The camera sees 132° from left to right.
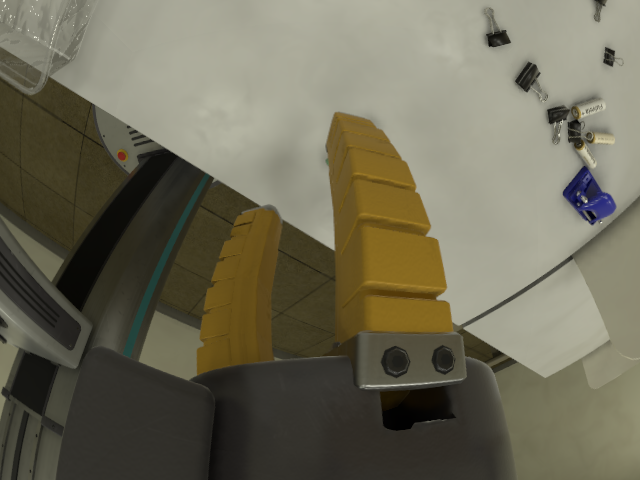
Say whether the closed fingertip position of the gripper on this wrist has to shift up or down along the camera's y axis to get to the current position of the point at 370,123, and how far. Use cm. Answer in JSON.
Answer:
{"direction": "up", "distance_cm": 2.8}

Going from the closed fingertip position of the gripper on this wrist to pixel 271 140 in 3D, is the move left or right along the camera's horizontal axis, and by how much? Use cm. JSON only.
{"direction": "left", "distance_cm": 4.5}

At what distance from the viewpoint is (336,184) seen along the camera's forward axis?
8.2cm

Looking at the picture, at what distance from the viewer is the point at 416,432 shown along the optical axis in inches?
1.21

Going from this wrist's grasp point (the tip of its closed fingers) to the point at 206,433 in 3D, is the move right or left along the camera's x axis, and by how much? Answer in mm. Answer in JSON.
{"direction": "left", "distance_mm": 20}

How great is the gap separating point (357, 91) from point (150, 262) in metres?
0.43

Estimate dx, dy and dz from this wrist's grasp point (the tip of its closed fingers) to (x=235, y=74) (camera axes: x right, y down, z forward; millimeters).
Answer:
(-69, -110, 42)

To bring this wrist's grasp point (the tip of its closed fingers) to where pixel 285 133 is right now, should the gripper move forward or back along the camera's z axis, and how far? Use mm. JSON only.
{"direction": "forward", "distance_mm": 80}

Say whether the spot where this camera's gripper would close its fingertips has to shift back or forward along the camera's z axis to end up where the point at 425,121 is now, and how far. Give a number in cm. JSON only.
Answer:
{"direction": "forward", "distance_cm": 7.1}

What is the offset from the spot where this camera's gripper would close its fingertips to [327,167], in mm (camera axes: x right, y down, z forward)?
(3, -47, 104)

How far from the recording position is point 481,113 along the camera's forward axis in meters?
0.20

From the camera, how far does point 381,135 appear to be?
8.7 centimetres

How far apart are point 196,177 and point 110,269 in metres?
0.32

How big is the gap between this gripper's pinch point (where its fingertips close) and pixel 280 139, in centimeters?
11.4

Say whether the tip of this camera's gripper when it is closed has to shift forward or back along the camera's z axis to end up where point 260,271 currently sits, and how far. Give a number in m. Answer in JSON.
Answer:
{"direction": "back", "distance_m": 0.028}

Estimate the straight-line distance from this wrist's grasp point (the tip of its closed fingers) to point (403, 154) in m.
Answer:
0.13

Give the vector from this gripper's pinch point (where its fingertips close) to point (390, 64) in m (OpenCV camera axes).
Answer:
(0.050, -0.116, 0.038)

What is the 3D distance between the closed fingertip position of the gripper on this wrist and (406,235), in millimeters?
92

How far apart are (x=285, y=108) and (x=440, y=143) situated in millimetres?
139

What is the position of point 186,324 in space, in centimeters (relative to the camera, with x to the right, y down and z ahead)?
(-98.6, 62.4, 182.5)
